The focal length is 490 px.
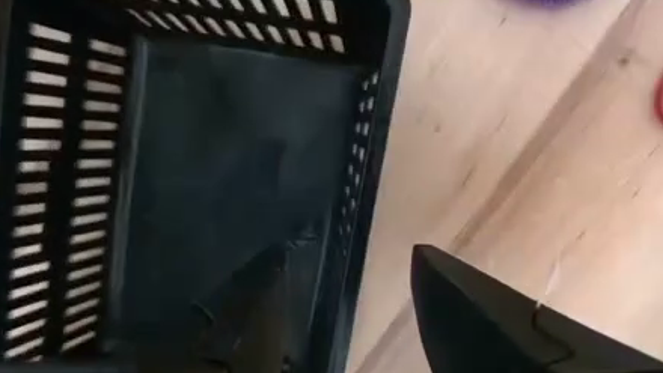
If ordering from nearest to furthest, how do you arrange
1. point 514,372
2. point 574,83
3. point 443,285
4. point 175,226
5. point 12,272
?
point 514,372
point 443,285
point 12,272
point 574,83
point 175,226

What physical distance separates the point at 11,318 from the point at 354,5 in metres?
0.14

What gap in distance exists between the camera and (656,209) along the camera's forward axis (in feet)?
0.53

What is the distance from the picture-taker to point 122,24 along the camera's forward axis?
0.541ft

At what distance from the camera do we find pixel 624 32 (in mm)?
158

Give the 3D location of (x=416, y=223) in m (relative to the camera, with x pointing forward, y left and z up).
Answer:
(0.172, -0.029, -0.013)

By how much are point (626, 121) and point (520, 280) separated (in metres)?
0.06

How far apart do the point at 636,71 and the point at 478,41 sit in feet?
0.16

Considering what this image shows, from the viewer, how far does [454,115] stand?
0.17 m

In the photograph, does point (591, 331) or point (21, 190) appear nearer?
point (591, 331)

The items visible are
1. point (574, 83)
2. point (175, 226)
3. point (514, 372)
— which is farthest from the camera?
point (175, 226)

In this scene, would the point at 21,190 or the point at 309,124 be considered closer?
the point at 21,190

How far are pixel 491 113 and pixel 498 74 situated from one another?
1.3cm

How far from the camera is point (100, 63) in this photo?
16.6 cm

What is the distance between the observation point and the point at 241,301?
0.08 metres

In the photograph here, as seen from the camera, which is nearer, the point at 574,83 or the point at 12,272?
the point at 12,272

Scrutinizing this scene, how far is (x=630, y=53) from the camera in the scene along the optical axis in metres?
0.16

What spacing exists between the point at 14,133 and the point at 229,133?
6.9cm

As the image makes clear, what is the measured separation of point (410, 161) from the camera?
0.17 m

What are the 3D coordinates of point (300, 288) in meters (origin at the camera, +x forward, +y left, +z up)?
(0.178, 0.012, -0.037)

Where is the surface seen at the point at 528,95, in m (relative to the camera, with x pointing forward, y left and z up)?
(0.164, -0.065, 0.030)

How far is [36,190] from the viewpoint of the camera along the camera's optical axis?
149 millimetres

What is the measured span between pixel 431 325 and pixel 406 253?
8.1 cm
